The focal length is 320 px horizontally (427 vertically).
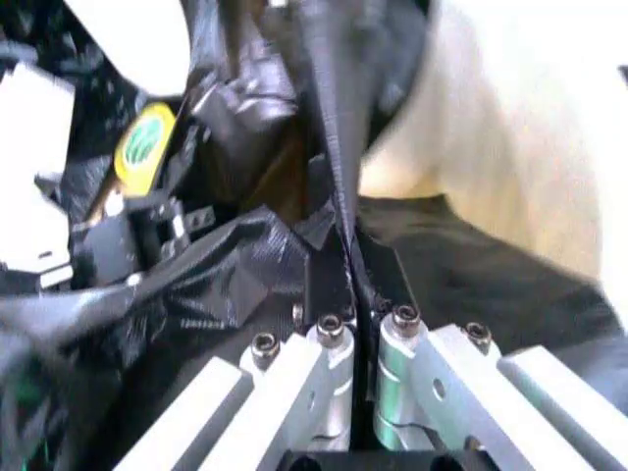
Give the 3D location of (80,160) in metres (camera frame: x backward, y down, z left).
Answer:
(-0.571, -0.103, 0.412)

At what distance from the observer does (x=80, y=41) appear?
1.984 ft

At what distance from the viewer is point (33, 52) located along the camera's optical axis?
50.6 centimetres

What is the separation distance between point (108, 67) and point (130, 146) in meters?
0.18

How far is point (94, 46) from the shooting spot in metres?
0.61

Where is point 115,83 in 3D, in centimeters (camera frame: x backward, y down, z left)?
(-65.4, -23.6, 40.1)

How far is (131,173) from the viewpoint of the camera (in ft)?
1.76

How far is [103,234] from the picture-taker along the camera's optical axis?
20.1 cm

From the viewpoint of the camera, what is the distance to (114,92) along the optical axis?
0.65 metres

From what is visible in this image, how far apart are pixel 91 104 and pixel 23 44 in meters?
0.13

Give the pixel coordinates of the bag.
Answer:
(339, 177)

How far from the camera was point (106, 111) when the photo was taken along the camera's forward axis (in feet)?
2.10

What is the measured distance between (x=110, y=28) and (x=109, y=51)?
5.4 centimetres

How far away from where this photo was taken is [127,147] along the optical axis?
22.19 inches
